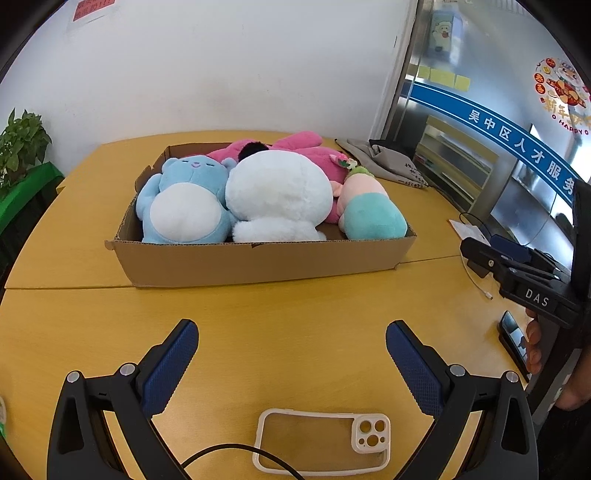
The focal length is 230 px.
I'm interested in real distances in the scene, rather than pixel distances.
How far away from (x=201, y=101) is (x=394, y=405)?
1.052m

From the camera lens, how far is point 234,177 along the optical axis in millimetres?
290

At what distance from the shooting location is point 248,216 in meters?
0.302

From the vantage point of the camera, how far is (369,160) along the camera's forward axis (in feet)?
2.386

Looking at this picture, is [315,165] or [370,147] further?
[370,147]

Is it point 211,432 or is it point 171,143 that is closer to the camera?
point 211,432

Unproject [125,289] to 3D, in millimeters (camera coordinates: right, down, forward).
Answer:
(-239, 50, 258)

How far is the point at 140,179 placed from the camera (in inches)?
11.67

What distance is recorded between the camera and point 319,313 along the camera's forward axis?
0.983 feet

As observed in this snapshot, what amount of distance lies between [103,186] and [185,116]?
49.1 centimetres

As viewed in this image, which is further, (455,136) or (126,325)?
(455,136)

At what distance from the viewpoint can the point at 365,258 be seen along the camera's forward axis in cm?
33.1

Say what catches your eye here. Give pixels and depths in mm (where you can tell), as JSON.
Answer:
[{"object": "white belly", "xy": [183, 207], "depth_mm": 261}, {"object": "black cable", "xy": [229, 446]}, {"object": "shallow brown cardboard box", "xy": [258, 262], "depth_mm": 283}, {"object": "yellow wooden bench", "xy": [295, 314], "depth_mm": 292}]

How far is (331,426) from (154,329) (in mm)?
236

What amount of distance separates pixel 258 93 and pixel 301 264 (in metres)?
0.812

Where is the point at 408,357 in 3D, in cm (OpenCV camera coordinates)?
(5.0, 4.5, 8.2)

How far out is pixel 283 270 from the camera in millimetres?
307

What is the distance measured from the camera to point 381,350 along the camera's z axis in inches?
10.66
